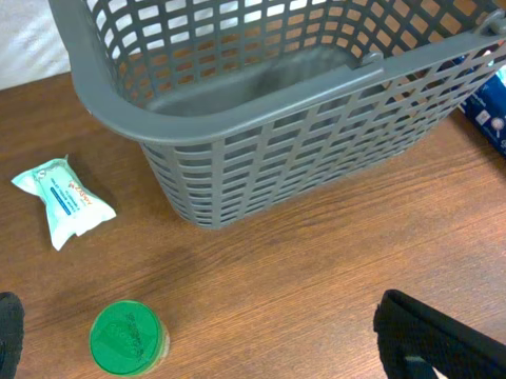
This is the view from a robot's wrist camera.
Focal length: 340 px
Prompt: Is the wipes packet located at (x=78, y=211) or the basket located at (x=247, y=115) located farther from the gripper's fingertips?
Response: the wipes packet

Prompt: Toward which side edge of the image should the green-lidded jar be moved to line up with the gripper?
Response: right

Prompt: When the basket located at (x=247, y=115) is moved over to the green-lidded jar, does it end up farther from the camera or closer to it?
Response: farther

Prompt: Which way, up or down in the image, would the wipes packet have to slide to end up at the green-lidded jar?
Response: down

